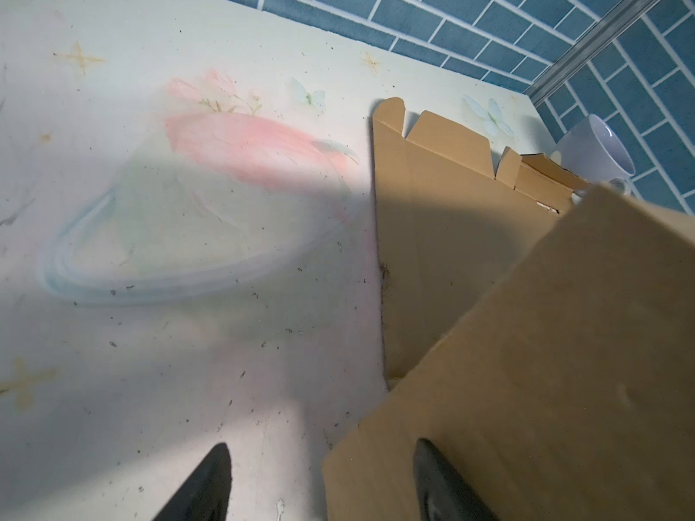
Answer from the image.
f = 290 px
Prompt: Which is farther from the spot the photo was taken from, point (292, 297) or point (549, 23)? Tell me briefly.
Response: The more distant is point (549, 23).

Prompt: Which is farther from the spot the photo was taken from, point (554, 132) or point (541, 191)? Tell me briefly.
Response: The more distant is point (554, 132).

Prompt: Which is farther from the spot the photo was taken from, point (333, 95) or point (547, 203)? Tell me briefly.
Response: The more distant is point (547, 203).

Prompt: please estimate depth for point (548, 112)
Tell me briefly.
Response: Looks like 0.744 m.

